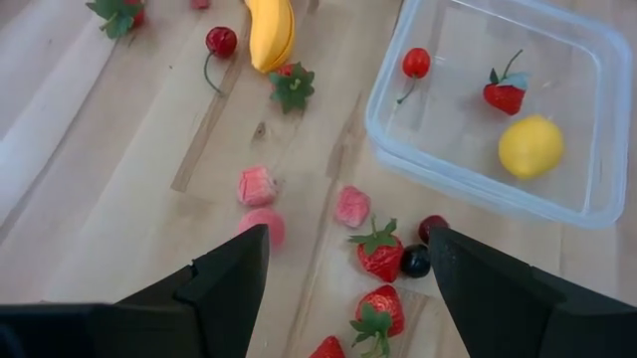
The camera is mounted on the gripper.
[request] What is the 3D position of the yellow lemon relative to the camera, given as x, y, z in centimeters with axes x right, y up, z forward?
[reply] [15.6, 2.7, 23.8]
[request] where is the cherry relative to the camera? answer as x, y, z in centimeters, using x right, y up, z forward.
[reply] [8.0, 10.2, 27.4]
